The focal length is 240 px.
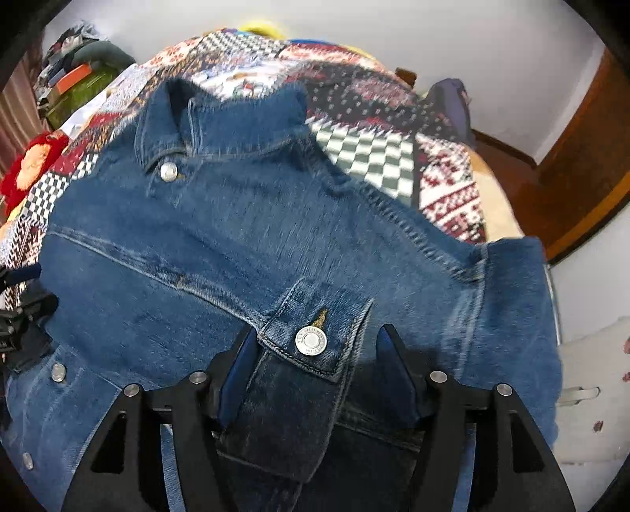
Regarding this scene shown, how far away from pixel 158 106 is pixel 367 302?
26.1 centimetres

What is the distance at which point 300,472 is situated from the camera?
0.288 ft

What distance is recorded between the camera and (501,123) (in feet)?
3.560

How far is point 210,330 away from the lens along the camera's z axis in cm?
13.2

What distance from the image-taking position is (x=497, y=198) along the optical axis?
0.663ft

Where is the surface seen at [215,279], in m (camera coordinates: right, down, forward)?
(-0.065, 0.009, 0.145)

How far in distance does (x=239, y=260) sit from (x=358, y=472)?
147mm

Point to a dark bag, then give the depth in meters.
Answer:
(453, 102), 0.925 meters

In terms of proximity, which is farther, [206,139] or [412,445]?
[206,139]

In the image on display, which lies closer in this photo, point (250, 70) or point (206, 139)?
point (206, 139)

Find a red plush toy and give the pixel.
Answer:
(32, 166)

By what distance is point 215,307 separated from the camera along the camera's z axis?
137 millimetres

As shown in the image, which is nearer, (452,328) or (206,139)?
(452,328)

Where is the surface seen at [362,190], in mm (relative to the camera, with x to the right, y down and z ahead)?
(34, -57, 177)

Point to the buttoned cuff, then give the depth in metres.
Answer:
(315,339), 0.119 metres

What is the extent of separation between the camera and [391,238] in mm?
162

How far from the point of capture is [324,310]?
0.430 ft

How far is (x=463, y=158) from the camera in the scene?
8.69 inches

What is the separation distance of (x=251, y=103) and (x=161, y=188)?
0.386 feet

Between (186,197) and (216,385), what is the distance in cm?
15.8
